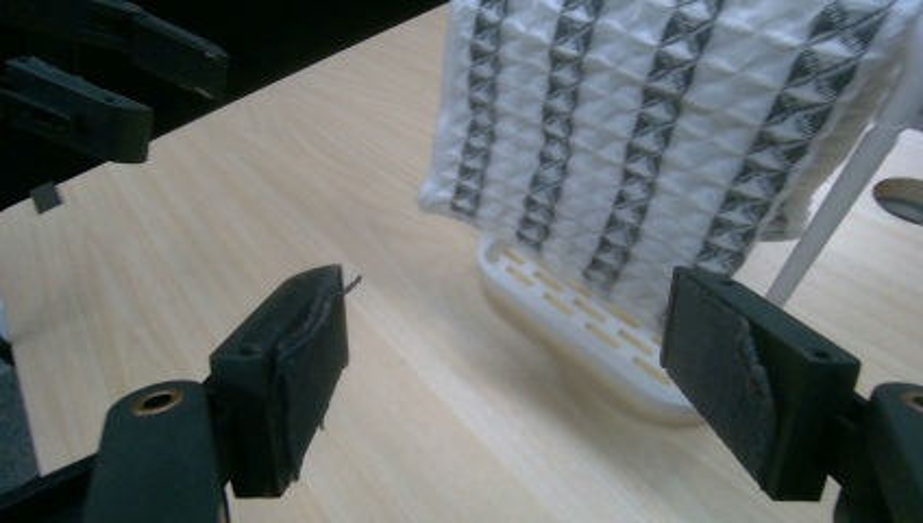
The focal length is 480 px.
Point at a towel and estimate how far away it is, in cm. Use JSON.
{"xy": [651, 120], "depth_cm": 15.3}
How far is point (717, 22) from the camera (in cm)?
12.7
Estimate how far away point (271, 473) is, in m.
0.069
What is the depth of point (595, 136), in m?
0.170
